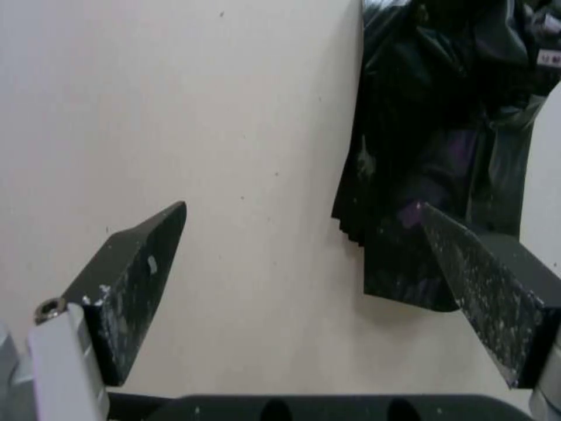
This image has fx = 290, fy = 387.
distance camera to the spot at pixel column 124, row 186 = 21.3 inches
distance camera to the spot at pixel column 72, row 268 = 22.7 inches
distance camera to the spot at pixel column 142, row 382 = 24.9 inches
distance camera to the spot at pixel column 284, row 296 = 23.0 inches
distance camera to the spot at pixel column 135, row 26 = 19.3 inches
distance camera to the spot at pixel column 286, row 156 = 20.8 inches
